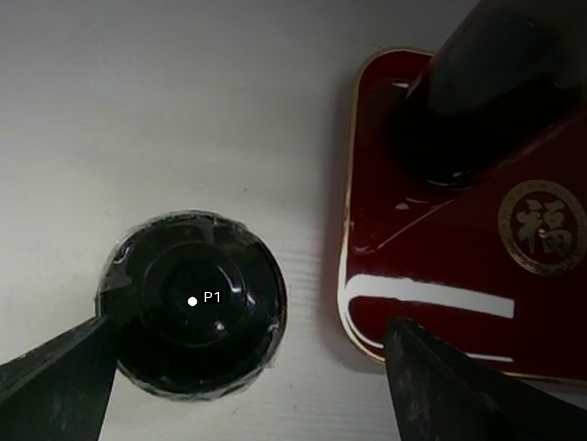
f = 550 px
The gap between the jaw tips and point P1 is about 1.7 centimetres.
